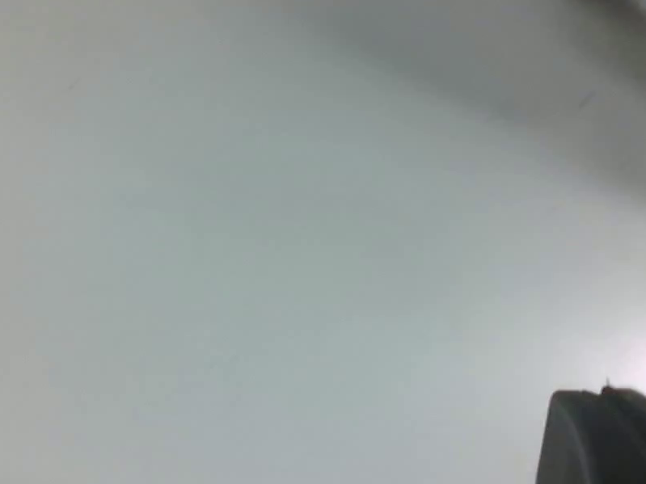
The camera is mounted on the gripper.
estimated depth of point (197, 452) - 26.7 cm
line length point (199, 355) to point (66, 218) - 6.9 cm
depth of point (573, 180) - 39.6 cm
Euclidean point (524, 260)–point (484, 358) - 5.7 cm
